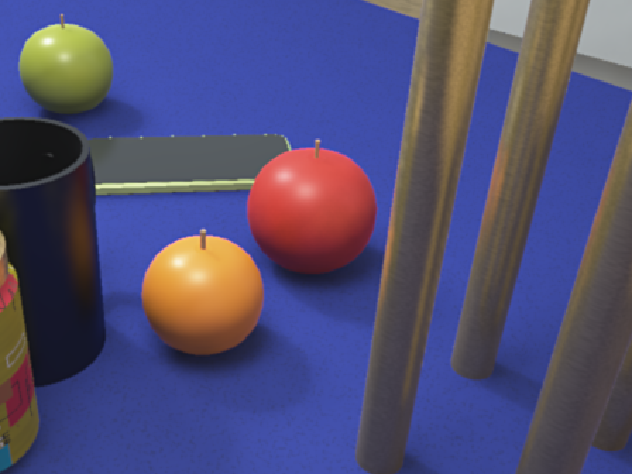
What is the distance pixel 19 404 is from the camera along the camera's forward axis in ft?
1.086

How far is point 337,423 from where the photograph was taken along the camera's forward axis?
383mm

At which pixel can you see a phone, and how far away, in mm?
(182,162), 571 mm

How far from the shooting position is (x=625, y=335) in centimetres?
26.2

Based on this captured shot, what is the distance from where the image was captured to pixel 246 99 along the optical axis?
0.691 metres

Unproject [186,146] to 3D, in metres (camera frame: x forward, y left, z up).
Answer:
(0.593, 0.094, 0.066)

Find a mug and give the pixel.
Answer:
(33, 227)

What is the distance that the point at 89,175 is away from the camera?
1.192 ft

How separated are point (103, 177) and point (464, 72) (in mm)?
343

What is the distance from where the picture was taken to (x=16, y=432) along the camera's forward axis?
0.334 meters

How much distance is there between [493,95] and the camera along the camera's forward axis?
736 millimetres

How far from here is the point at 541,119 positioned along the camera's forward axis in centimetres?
34.0

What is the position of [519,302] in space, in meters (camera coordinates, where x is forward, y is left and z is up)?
(0.476, -0.116, -0.038)
